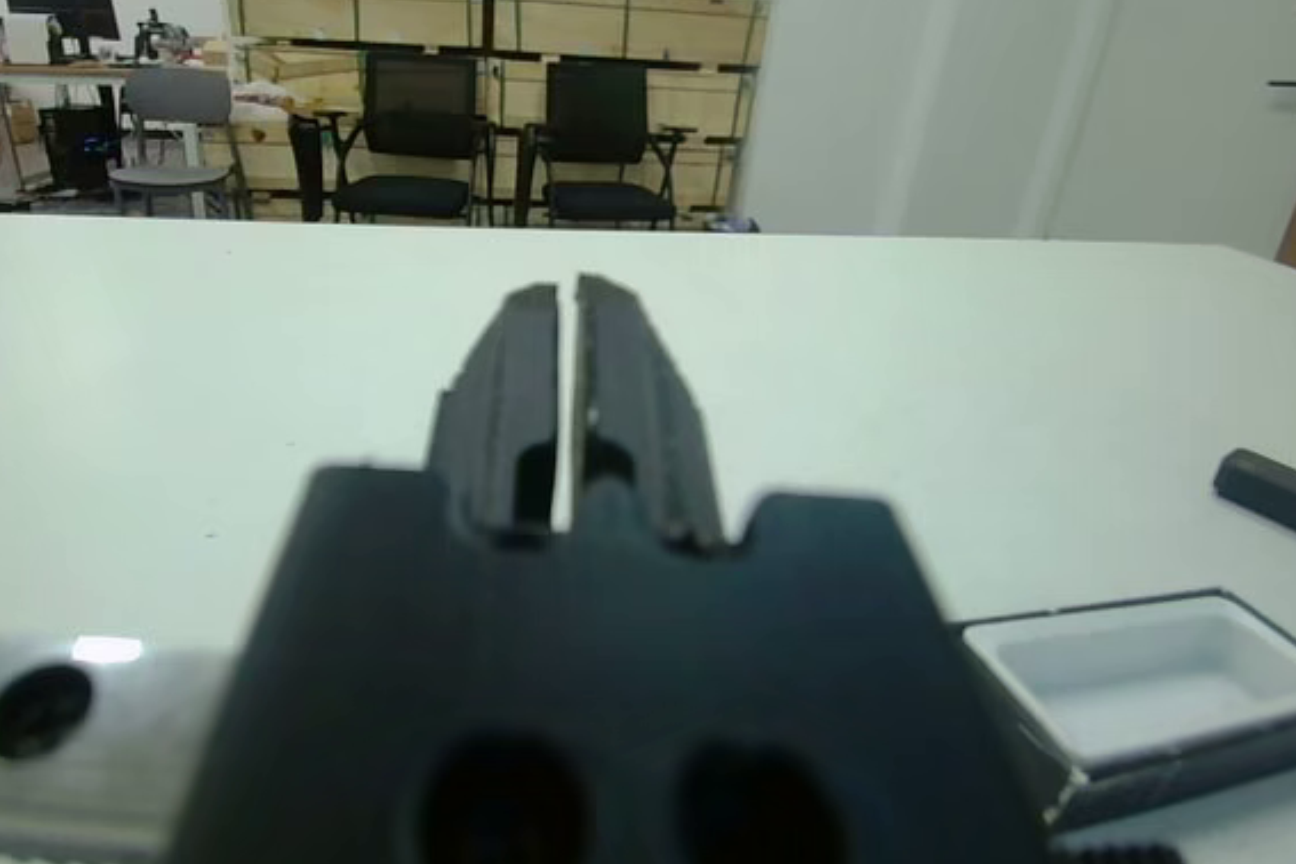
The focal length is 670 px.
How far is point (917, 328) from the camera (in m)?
0.50
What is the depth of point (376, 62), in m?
2.45
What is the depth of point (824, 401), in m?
0.38
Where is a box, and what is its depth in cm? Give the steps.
Pixel: (1141, 705)
Edges: (1132, 602), (1181, 799)
Apparent size = √((1181 - 1132)² + (799 - 602)²) = 203 px
Physical size ≈ 5.9 cm
Distance from the camera = focal length · physical size / apparent size = 670 · 5.9 / 203 = 19.5 cm
